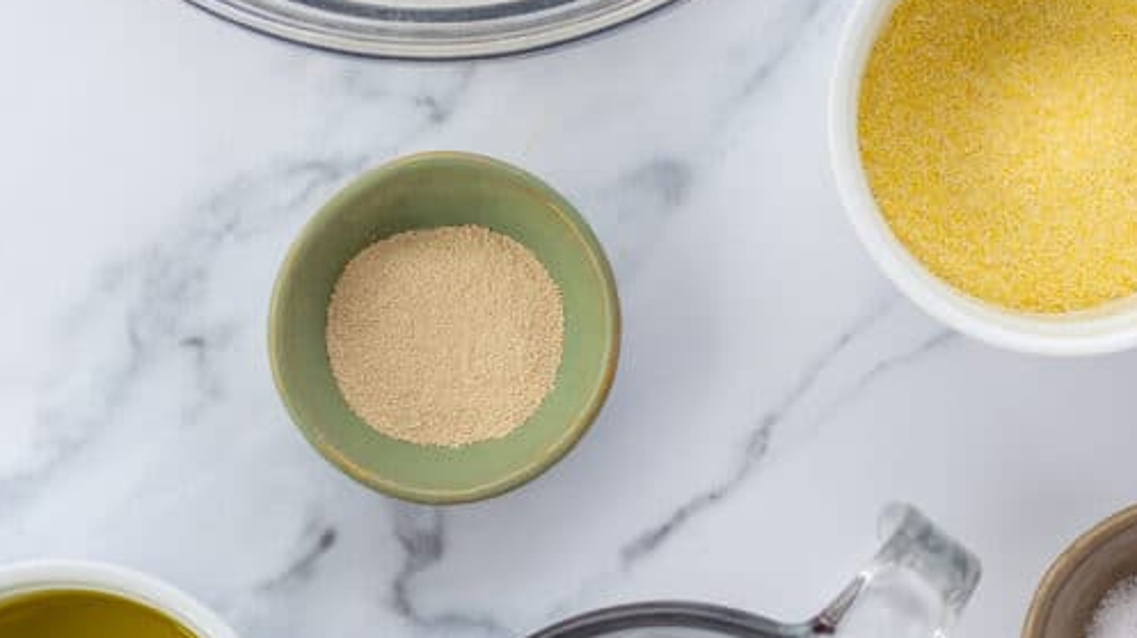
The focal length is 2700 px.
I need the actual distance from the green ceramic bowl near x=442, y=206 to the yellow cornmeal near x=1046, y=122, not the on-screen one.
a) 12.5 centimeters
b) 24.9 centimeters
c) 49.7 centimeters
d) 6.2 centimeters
a
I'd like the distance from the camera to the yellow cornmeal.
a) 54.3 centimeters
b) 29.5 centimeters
a
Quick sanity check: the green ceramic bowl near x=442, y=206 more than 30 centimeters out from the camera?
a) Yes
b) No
a
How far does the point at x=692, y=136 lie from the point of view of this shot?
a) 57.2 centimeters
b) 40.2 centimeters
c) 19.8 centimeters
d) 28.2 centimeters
a
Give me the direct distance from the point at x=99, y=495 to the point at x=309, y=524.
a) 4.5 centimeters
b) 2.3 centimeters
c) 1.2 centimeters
a
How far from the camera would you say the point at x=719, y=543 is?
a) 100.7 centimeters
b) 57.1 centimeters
b
